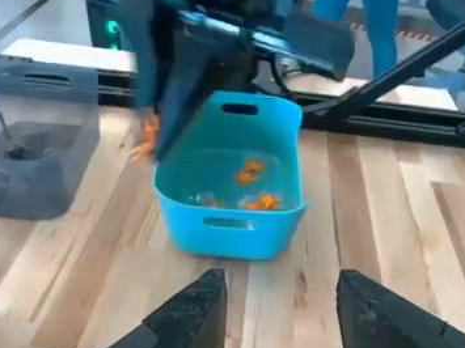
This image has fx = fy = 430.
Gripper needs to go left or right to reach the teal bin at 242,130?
For the teal bin at 242,130, it's left.
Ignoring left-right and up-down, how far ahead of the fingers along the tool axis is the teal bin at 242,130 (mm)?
Something like 446 mm.
